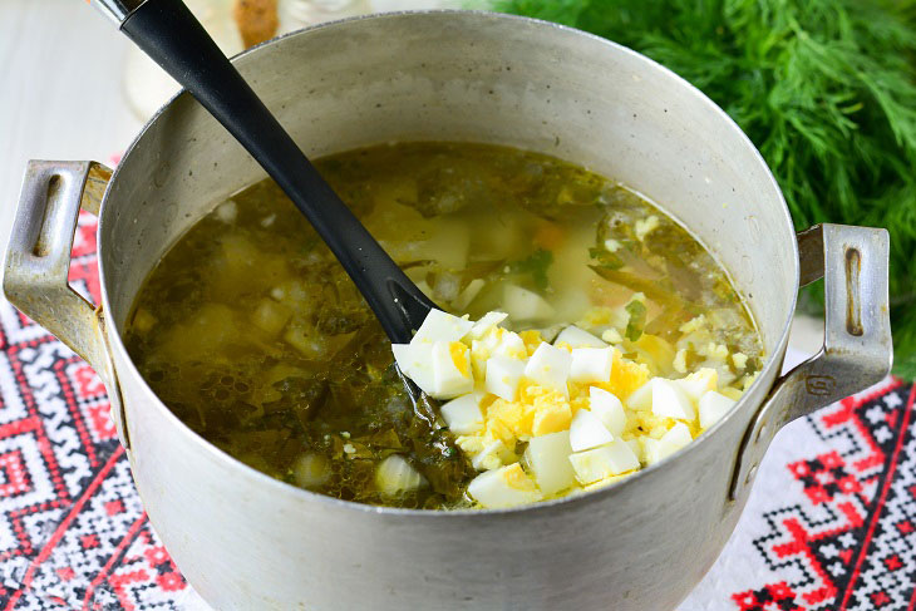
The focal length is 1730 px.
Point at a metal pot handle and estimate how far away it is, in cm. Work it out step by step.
Location: (842, 336)
Edge pixels: (739, 497), (877, 231)
Apparent size = √((877 − 739)² + (497 − 231)²) = 300 px
Actual size ≈ 9.5 cm
Depth = focal length × actual size ÷ apparent size = 1730 × 9.5 ÷ 300 = 54.8 cm
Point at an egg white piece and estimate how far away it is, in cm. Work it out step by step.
Location: (604, 462)
Edge pixels: (574, 469), (635, 454)
Apparent size = √((635 − 574)² + (469 − 454)²) = 63 px
Actual size ≈ 2.1 cm
Depth = focal length × actual size ÷ apparent size = 1730 × 2.1 ÷ 63 = 57.7 cm
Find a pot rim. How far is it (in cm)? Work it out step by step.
Location: (468, 511)
Edge pixels: (112, 335), (799, 265)
Apparent size = √((799 − 112)² + (335 − 265)²) = 691 px
Actual size ≈ 20.1 cm
Depth = focal length × actual size ÷ apparent size = 1730 × 20.1 ÷ 691 = 50.3 cm
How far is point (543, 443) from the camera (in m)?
0.570
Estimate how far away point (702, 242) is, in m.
0.674
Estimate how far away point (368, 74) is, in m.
0.679
